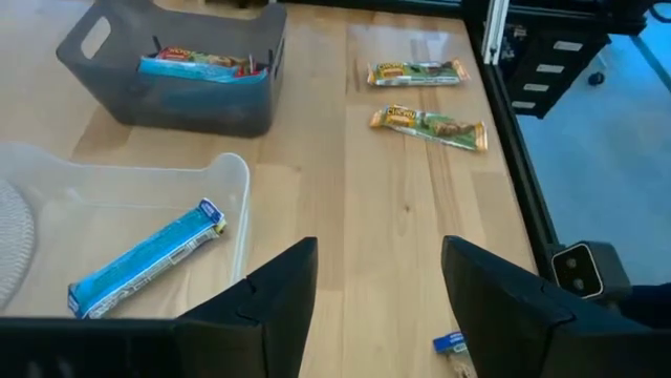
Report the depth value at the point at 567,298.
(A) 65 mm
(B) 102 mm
(A) 65 mm

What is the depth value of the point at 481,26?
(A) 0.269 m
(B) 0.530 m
(B) 0.530 m

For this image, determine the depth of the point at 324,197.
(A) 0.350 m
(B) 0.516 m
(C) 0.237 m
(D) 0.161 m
(A) 0.350 m

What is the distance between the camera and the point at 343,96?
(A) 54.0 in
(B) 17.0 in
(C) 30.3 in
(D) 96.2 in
(B) 17.0 in

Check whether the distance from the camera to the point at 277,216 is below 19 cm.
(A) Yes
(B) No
(B) No

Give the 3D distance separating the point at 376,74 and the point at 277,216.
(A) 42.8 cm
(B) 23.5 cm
(B) 23.5 cm

